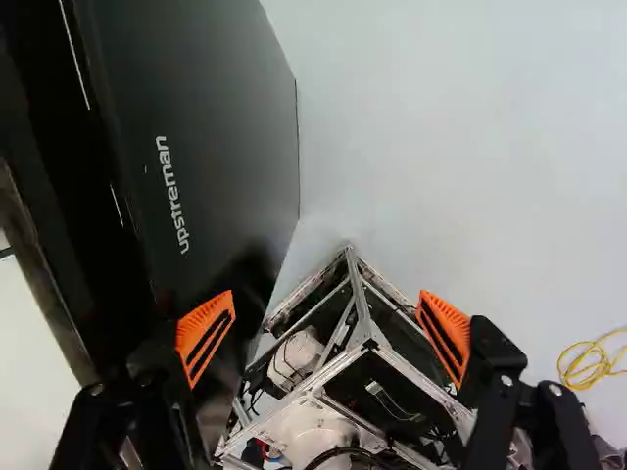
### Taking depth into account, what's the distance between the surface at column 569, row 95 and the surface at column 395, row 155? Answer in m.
0.602

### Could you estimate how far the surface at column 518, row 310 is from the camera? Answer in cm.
103.3

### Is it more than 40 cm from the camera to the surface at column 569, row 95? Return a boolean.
true

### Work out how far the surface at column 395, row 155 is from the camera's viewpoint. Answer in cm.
81.2

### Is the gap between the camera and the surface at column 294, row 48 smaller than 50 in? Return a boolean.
true

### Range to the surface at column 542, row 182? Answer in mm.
853

